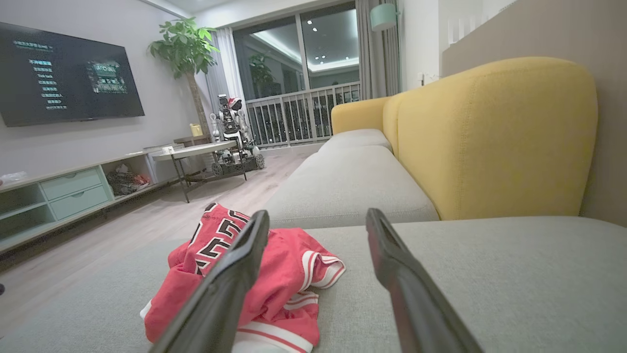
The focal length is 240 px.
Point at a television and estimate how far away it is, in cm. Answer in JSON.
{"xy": [66, 75], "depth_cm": 196.7}
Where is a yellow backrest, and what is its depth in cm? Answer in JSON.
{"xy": [497, 128], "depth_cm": 52.6}
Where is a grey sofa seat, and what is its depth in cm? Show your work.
Pixel: (353, 179)
Edge pixels: (276, 191), (415, 182)
Apparent span = √((415 − 276)² + (191 − 182)²) = 139 px
Actual span ≈ 50.0 cm
Distance = focal length × actual span / apparent span = 240 × 50.0 / 139 = 86.3 cm
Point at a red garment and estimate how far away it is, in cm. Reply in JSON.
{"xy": [299, 265], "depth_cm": 29.2}
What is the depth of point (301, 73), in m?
3.95
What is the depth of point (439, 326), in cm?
6.0
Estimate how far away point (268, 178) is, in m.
2.74
